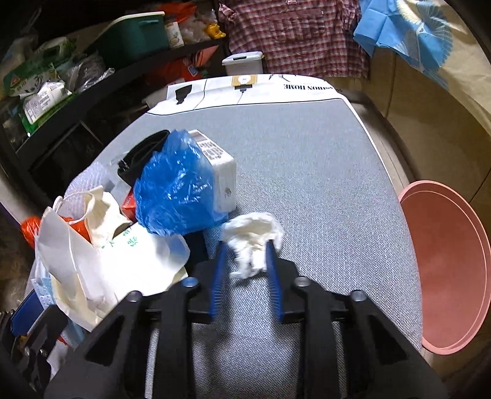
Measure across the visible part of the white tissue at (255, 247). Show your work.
True span ≈ 4.0 cm
Edges: (248, 213), (260, 270)
Apparent span = √((260 - 248)² + (270 - 213)²) = 58 px
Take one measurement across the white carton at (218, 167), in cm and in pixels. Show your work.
True span ≈ 6.6 cm
Edges: (209, 138), (233, 210)
Apparent span = √((233 - 209)² + (210 - 138)²) = 76 px
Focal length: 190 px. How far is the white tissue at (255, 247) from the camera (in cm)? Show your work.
Distance from the camera = focal length · true span / apparent span = 190 · 4.0 / 58 = 13.1 cm
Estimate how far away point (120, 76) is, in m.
0.29
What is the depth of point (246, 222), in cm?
12.7
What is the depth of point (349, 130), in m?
0.21
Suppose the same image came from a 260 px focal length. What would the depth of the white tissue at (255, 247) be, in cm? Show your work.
Distance from the camera = focal length · true span / apparent span = 260 · 4.0 / 58 = 17.9 cm
